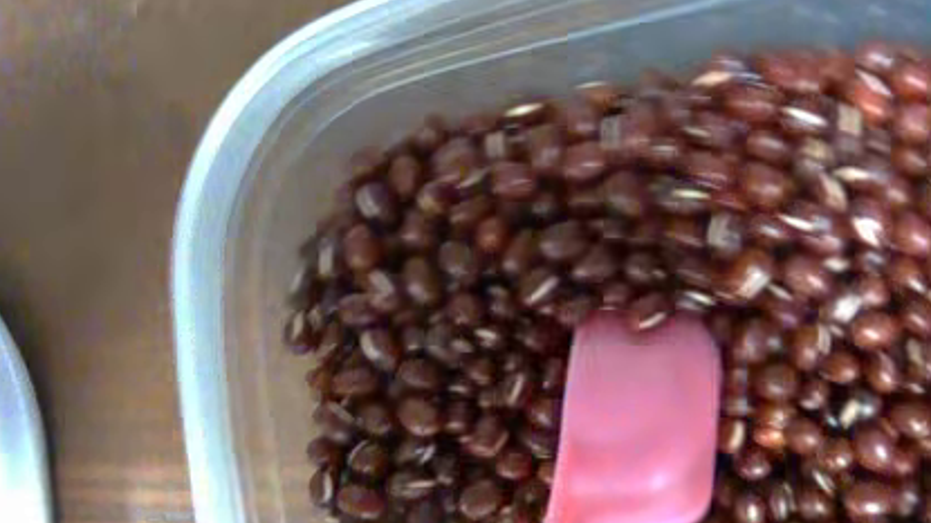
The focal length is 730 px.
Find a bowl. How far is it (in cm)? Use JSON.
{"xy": [514, 25], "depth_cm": 10.2}
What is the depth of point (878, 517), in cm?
11.0
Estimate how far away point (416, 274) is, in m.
0.124
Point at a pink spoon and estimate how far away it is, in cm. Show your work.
Pixel: (629, 497)
Endpoints: (559, 437), (714, 461)
Size in pixels = sqrt((714 - 559)^2 + (461 - 437)^2) = 157 px
Real size: about 2.4 cm
Distance from the camera = focal length * real size / size in pixels = 730 * 2.4 / 157 = 11.2 cm
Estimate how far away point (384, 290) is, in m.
0.125
